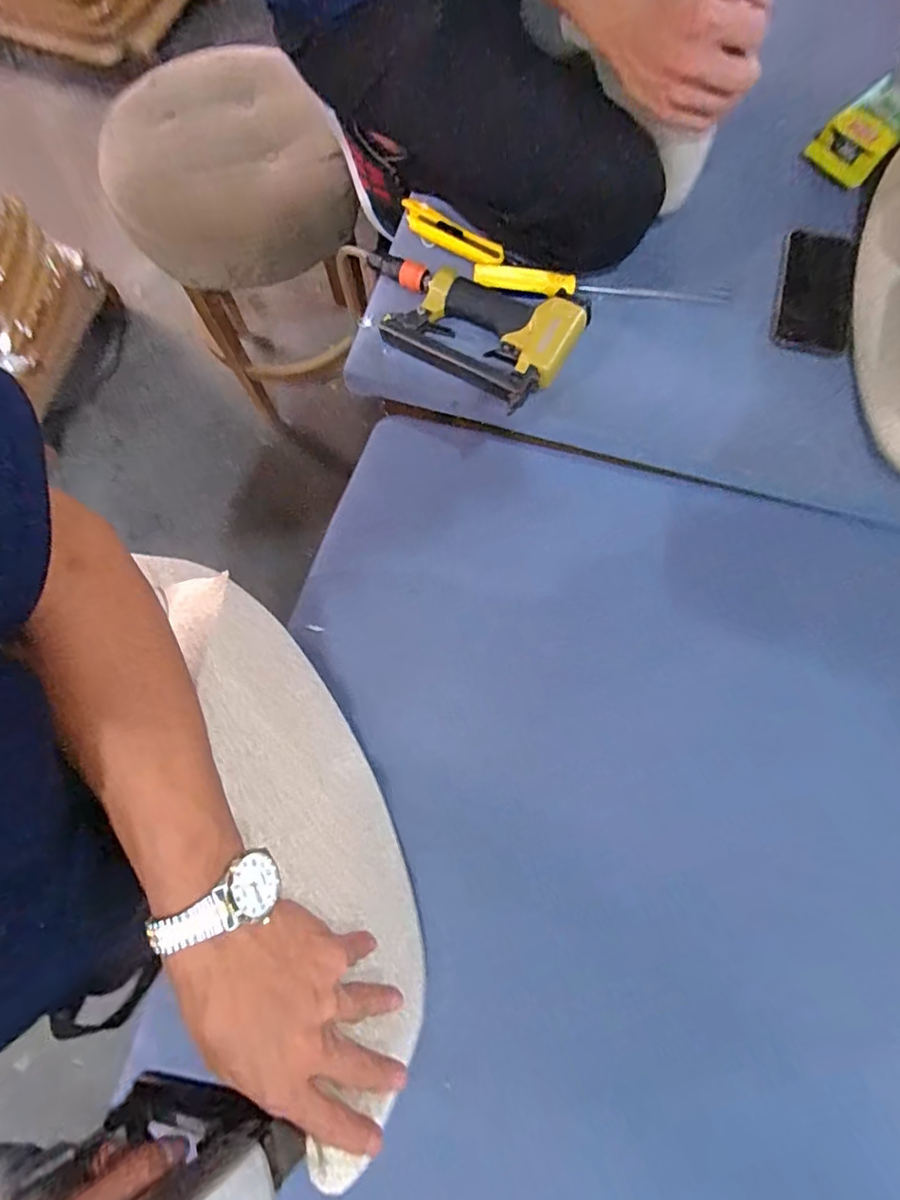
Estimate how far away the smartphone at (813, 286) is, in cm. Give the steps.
Edge pixels: (826, 234), (807, 354)
Real size parallel to the image plane ~ 13.7 cm
Size in the image = sqrt((826 - 807)**2 + (354 - 234)**2) = 121 px
Focal length ~ 540 px
Distance = focal length * real size / size in the image = 540 * 13.7 / 121 = 61.1 cm
